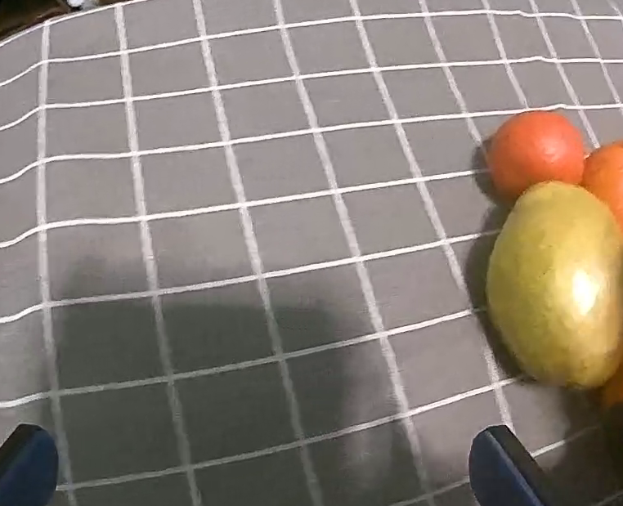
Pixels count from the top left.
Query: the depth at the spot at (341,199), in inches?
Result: 8.5 in
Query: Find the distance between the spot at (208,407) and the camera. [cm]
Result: 16.6 cm
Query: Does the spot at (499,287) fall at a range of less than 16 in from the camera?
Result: Yes
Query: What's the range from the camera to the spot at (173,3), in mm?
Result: 234 mm
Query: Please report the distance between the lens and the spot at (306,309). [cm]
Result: 19.2 cm
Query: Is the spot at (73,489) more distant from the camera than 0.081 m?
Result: Yes
